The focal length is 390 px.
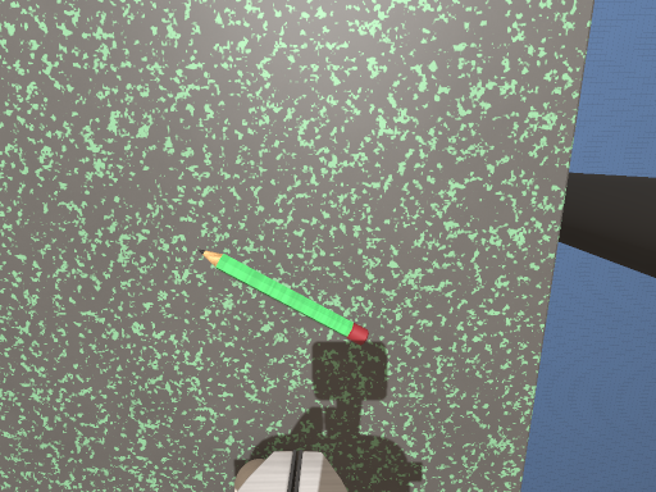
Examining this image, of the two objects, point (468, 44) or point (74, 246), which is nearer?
point (468, 44)

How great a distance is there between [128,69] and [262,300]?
0.137 meters

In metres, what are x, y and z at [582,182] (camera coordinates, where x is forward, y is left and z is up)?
(0.433, -0.285, 0.071)

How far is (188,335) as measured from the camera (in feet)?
0.739

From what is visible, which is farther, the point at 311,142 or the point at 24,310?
the point at 24,310

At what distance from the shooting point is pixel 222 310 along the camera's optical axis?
222 millimetres

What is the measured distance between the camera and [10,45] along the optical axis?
0.193 meters

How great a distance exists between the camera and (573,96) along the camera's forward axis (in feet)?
0.630

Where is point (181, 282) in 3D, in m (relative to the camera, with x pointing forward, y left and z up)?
(0.218, 0.083, -0.021)

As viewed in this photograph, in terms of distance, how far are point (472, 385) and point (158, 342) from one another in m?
0.187

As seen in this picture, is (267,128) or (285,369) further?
(285,369)

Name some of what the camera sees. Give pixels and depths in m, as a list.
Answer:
- pencil (287, 296): 0.209 m

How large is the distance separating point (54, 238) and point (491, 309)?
0.247 metres

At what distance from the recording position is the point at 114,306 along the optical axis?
222 millimetres

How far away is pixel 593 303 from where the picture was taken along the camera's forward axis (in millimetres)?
1018

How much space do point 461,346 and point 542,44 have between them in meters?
0.162

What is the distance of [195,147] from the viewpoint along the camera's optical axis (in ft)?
0.662

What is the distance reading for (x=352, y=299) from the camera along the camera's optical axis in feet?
0.716
